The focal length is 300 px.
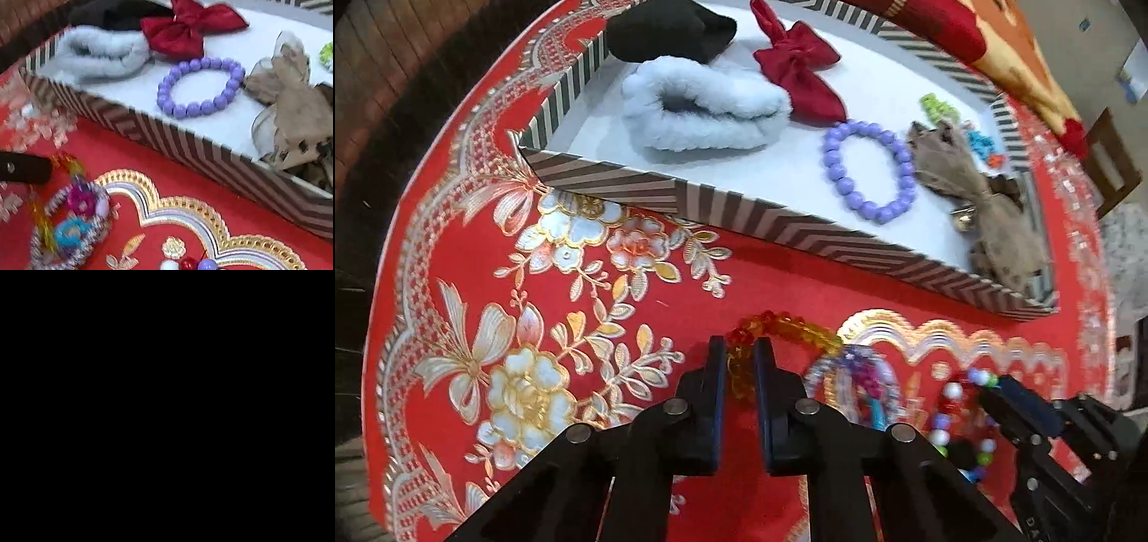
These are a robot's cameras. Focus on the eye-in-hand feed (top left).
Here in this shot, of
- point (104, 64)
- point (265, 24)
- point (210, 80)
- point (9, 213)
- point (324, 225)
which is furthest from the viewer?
point (265, 24)

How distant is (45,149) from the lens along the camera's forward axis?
22.6cm

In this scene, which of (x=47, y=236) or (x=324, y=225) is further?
(x=47, y=236)

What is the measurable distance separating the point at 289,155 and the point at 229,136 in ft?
0.215

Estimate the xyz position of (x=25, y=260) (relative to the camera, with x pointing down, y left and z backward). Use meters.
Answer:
(0.069, 0.093, -0.161)

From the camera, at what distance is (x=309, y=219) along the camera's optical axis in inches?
4.68

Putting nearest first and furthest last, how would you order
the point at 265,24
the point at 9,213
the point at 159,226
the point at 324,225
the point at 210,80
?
1. the point at 324,225
2. the point at 159,226
3. the point at 9,213
4. the point at 210,80
5. the point at 265,24

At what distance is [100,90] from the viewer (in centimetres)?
25.6

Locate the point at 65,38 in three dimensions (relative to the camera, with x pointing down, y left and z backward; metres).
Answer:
(-0.093, 0.094, -0.253)

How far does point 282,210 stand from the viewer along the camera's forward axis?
13.0cm

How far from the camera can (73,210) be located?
16.8 centimetres

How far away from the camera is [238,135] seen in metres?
0.182

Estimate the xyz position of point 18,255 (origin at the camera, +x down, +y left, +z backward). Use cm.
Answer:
(6.8, 10.1, -16.5)

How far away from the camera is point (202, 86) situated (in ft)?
0.740

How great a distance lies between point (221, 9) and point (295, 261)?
10.06 inches

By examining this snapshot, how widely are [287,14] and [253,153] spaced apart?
0.206m

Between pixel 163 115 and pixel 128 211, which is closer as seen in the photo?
pixel 128 211

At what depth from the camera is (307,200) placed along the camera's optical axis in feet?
0.366

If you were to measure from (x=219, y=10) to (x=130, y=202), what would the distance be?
219 mm

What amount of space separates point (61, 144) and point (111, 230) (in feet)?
0.312

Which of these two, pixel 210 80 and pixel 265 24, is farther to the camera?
pixel 265 24

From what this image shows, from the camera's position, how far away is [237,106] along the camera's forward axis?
7.92 inches

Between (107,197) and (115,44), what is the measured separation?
13.8cm
